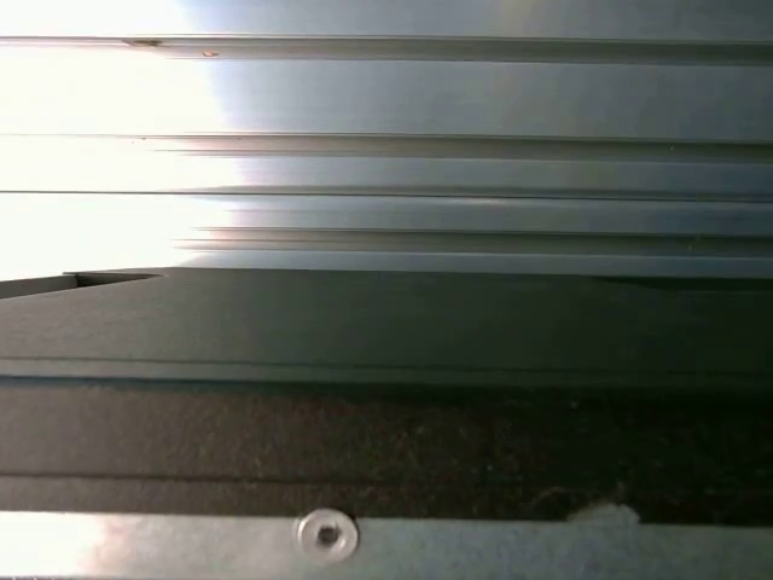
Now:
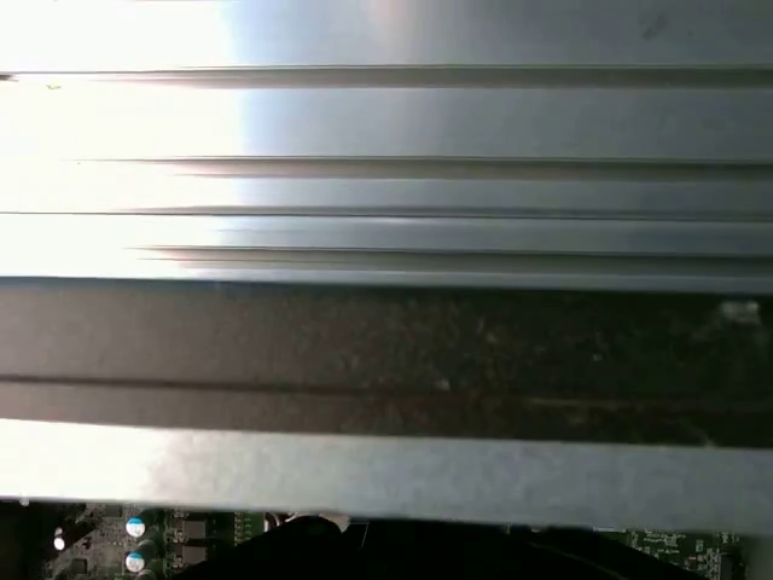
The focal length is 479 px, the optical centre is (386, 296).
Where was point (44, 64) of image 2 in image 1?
[206, 31]
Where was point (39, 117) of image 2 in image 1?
[202, 90]
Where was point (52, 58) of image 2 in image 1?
[216, 24]
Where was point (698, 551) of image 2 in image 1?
out of view
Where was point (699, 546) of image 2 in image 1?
out of view
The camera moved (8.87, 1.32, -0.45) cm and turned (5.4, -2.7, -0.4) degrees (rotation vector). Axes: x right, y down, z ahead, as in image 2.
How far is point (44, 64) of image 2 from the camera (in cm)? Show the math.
Match in image 1: (206, 31)
Lens distortion: small
Without the rotation = (206, 31) rotated by (-5.4, 2.7, 0.4) degrees = (240, 90)
Shift in x = 240 - 44 = 196 px
Pixels from centre = 240 - 386 = -146 px
Depth = (focal length * move right - pixels from centre * move ahead) / shift = (479 * 8.87 - (-146) * (-0.45)) / 196 = (4248.73 - 65.7) / 196 = 4183.03 / 196 = 21.3 cm
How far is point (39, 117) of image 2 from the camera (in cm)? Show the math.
Match in image 1: (202, 90)
Lens distortion: small
Without the rotation = (202, 90) rotated by (-5.4, 2.7, 0.4) degrees = (235, 143)
Shift in x = 235 - 39 = 196 px
Pixels from centre = 235 - 386 = -151 px
Depth = (focal length * move right - pixels from centre * move ahead) / shift = (479 * 8.87 - (-151) * (-0.45)) / 196 = (4248.73 - 67.95) / 196 = 4180.78 / 196 = 21.3 cm
